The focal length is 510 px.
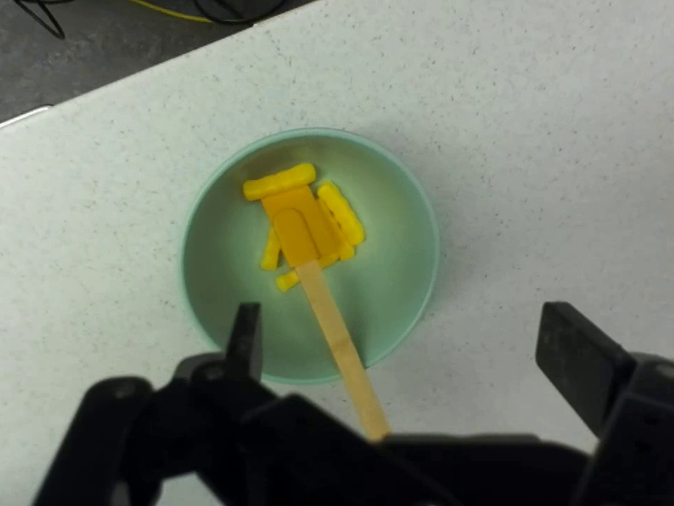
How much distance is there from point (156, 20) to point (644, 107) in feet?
3.75

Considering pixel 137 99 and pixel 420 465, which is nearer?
pixel 420 465

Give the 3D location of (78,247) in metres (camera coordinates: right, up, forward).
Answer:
(-0.201, 0.004, 0.388)

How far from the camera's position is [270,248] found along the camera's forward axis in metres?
0.40

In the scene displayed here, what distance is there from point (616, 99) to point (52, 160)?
44.3cm

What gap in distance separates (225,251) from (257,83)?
0.13 meters

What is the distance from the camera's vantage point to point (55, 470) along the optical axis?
84 millimetres

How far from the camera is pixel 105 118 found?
1.211 ft

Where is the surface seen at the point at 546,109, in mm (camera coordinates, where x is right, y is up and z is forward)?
(165, 113, 423)

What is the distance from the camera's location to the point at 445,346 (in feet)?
1.53

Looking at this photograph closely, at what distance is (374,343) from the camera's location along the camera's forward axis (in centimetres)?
36.6

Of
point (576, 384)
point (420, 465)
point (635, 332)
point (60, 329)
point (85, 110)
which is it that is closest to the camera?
point (420, 465)

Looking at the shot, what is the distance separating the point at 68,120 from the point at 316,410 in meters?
0.36

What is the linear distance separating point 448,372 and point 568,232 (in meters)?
0.16

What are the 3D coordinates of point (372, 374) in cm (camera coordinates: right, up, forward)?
(3.1, -10.7, 46.0)

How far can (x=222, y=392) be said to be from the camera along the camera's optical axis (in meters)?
0.11

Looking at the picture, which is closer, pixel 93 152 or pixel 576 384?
pixel 576 384

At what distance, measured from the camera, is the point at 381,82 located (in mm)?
394

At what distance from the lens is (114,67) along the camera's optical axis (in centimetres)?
124.1

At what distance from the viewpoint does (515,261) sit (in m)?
0.46

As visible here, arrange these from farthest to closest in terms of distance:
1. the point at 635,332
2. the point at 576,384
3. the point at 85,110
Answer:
the point at 635,332 → the point at 85,110 → the point at 576,384

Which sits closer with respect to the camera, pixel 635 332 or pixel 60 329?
pixel 60 329

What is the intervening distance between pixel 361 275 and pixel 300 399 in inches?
12.15
